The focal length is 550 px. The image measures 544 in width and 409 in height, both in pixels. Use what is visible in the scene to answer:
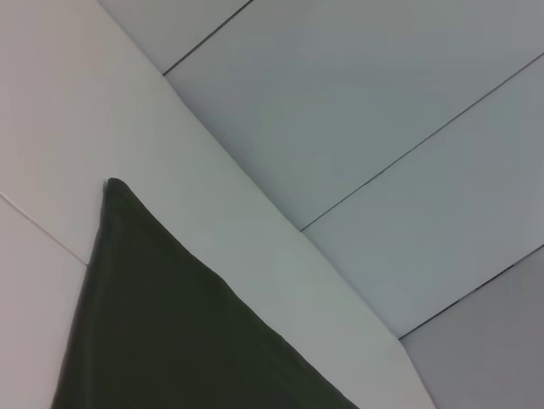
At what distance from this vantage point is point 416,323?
116.0 cm

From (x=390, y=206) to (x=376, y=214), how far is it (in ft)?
0.098

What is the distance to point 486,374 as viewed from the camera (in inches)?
39.91

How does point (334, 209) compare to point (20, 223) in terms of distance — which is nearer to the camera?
point (20, 223)

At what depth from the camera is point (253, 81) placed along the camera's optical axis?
86.1 cm

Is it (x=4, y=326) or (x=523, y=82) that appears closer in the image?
(x=4, y=326)

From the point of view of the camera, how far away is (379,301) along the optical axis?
3.657 ft

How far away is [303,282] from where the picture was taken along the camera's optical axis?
30.90 inches

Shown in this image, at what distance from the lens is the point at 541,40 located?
90.2 cm

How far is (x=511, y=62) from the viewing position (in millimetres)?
911

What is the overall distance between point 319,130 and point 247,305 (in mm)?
456

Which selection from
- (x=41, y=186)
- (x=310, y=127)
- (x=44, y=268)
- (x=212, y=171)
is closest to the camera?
(x=44, y=268)

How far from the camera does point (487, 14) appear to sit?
0.866 meters

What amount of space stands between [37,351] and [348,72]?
716 millimetres

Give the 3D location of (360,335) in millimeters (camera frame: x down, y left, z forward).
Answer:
(211, -142, 884)

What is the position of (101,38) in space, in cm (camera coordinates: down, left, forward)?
(-21.0, 21.6, 70.0)

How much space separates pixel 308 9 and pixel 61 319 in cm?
66.0

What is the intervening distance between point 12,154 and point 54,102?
0.395 feet

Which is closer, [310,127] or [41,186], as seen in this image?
[41,186]

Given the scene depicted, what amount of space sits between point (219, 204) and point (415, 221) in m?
0.488

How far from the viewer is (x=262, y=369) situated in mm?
461

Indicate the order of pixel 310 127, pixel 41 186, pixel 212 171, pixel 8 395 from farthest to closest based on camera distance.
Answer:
pixel 310 127 > pixel 212 171 > pixel 41 186 > pixel 8 395

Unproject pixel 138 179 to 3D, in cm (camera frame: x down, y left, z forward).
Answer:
(-2.3, 12.2, 50.3)
